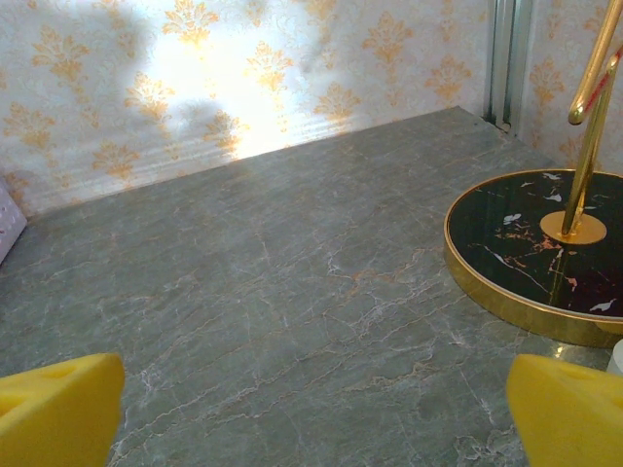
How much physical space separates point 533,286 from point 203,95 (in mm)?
395

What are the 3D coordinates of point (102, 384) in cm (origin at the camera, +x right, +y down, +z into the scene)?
(-4.8, 3.5, 8.4)

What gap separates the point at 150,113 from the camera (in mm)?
448

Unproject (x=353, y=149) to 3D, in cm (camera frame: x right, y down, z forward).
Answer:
(4.5, -9.5, 44.6)

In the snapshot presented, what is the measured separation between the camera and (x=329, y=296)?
0.261 meters

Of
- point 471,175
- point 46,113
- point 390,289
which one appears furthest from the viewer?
point 46,113

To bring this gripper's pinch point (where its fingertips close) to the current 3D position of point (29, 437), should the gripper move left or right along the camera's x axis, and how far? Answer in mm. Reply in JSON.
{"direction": "left", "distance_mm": 49}

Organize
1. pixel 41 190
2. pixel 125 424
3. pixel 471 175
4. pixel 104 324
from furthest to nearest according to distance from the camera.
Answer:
pixel 41 190, pixel 471 175, pixel 104 324, pixel 125 424

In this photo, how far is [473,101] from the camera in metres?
0.492

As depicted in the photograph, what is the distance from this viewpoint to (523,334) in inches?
8.20

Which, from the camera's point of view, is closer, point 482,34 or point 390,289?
point 390,289

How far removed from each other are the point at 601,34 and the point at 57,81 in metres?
0.486

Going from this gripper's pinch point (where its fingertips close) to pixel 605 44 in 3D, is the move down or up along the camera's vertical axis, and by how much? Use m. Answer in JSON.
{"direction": "up", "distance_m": 0.105}

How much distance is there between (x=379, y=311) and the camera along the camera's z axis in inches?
9.51

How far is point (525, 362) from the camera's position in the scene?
87 millimetres

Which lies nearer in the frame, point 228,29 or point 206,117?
point 228,29

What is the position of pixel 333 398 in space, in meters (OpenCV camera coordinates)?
(0.009, 0.089, 0.200)

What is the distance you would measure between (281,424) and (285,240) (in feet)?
0.519

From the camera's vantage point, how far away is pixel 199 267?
31.7 cm

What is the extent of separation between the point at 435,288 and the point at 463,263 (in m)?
0.026

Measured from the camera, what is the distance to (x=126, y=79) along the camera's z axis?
1.392 feet

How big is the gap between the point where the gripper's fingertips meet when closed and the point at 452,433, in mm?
119

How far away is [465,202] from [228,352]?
199 millimetres

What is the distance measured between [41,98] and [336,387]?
45.1 centimetres

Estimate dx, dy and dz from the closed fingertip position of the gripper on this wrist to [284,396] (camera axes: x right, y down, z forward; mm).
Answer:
(-17, 55, 113)

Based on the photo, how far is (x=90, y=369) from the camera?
81 millimetres

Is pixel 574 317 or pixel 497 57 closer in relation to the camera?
pixel 574 317
